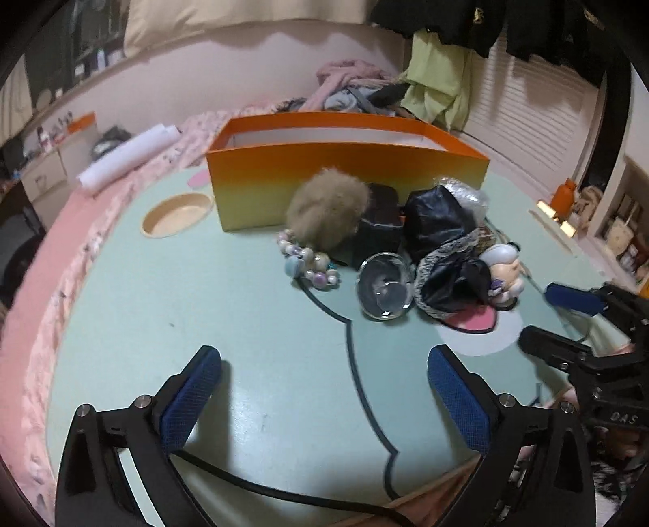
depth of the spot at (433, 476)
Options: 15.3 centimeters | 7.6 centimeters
7.6 centimeters
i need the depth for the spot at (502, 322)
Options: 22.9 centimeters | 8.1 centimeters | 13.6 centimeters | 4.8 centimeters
13.6 centimeters
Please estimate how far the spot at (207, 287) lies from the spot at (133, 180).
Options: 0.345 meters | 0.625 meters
0.625 meters
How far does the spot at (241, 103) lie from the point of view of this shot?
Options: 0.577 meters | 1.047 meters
1.047 meters
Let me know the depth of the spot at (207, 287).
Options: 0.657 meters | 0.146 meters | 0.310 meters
0.146 meters
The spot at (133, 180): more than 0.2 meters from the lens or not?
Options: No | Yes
Yes
